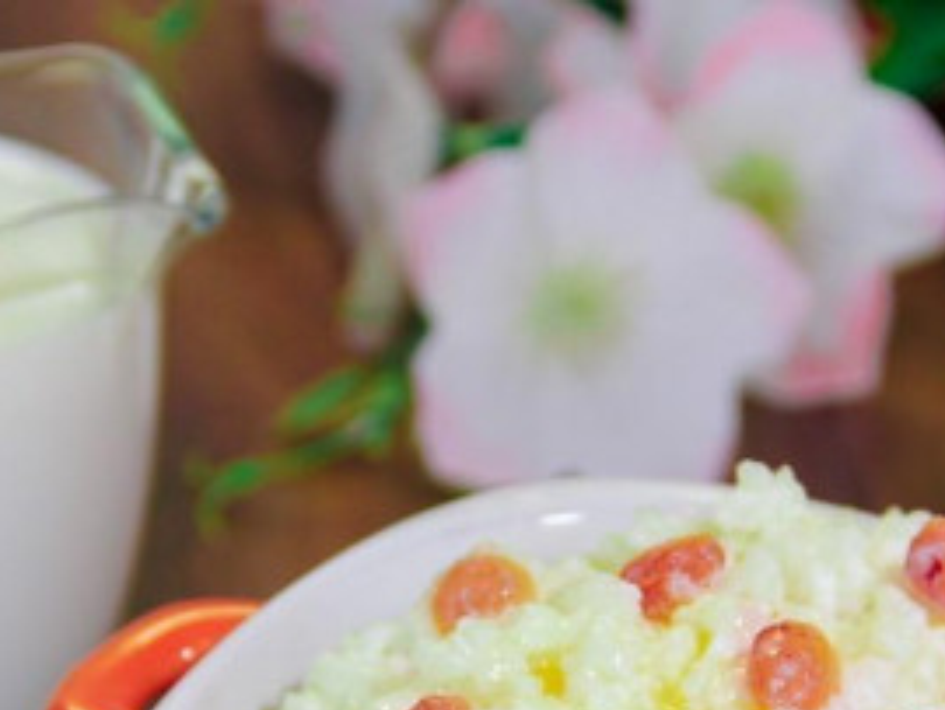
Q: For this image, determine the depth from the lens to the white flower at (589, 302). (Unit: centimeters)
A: Around 54.0 cm.
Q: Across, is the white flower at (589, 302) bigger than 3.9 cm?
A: Yes.
